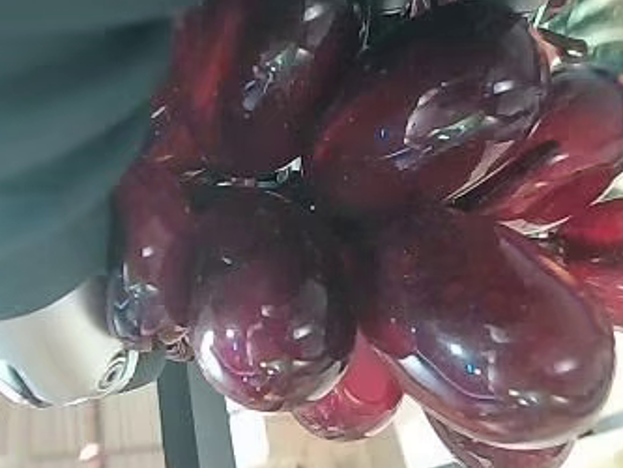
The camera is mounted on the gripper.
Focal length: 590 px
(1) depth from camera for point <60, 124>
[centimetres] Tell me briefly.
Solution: The depth is 5.6 cm.
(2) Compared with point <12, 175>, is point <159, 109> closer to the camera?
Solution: no
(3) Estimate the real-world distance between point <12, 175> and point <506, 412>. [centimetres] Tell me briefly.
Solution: 5.8 cm
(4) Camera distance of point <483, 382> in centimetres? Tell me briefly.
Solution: Somewhere near 6.7 cm.
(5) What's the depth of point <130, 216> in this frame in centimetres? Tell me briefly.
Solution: I'd estimate 7.6 cm.
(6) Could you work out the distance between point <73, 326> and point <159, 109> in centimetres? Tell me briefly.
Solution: It's about 3.2 cm.
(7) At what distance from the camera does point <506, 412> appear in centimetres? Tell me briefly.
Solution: Roughly 6.7 cm.
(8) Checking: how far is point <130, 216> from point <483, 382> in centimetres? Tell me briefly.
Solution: Straight line: 4.8 cm.
